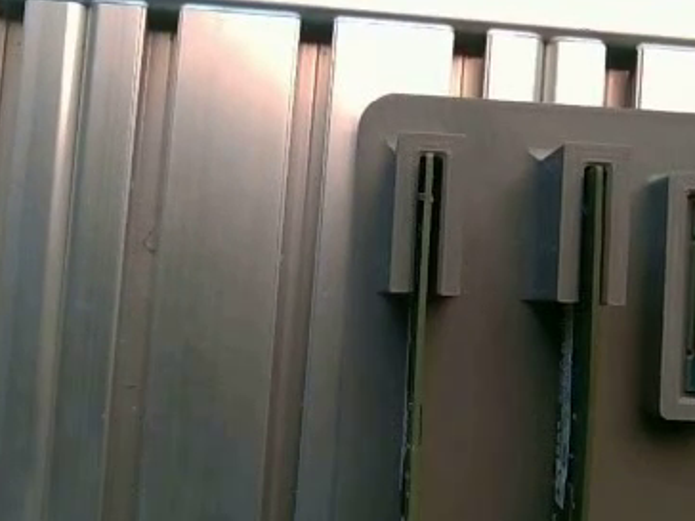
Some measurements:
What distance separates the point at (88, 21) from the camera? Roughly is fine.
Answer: About 20 centimeters.
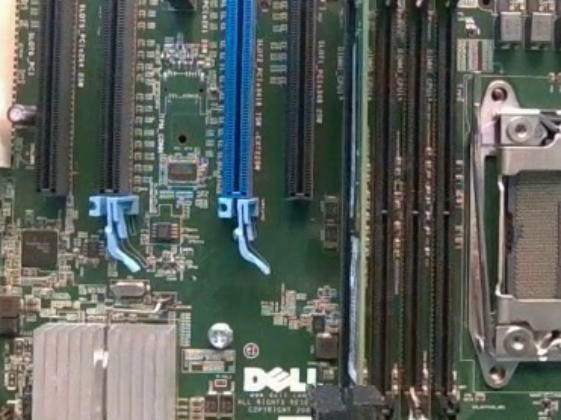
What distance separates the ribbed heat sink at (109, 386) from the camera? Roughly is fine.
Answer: About 20 centimeters.
